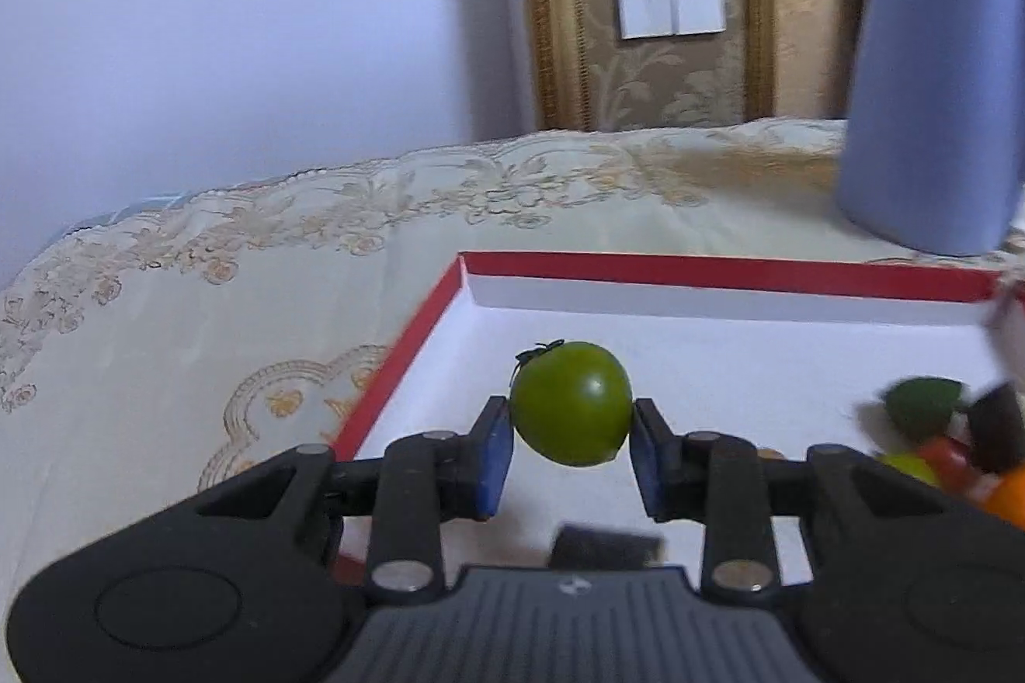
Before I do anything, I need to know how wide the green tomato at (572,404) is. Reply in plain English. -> To grasp the green tomato at (572,404), the gripper must open about 3.1 cm.
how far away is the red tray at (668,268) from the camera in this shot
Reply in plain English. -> From the lens, the red tray at (668,268) is about 29.5 cm away.
